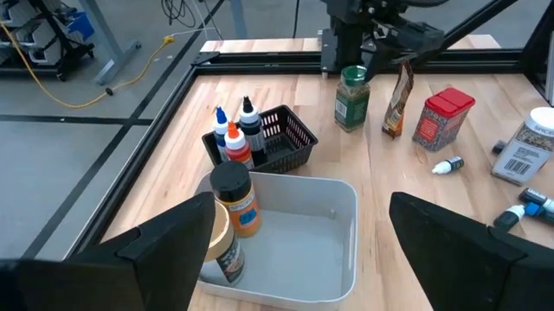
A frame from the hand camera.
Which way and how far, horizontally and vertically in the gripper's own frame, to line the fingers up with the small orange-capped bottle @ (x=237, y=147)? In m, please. 0.068 metres to the left / 0.061 metres down
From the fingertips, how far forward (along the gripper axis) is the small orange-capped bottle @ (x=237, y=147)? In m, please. ~0.265 metres
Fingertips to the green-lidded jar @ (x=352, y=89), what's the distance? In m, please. ~0.374 metres
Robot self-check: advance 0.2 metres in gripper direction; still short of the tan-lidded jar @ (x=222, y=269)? no
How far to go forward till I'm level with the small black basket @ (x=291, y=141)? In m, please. ~0.381 metres
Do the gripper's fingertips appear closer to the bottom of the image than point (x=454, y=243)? no
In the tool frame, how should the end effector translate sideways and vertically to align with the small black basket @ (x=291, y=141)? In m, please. 0.010 metres to the right / 0.086 metres down
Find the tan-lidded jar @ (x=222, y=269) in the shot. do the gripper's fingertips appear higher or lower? higher
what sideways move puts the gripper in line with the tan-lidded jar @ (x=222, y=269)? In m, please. 0.074 metres to the left
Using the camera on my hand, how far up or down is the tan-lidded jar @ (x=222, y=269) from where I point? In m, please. 0.166 metres down
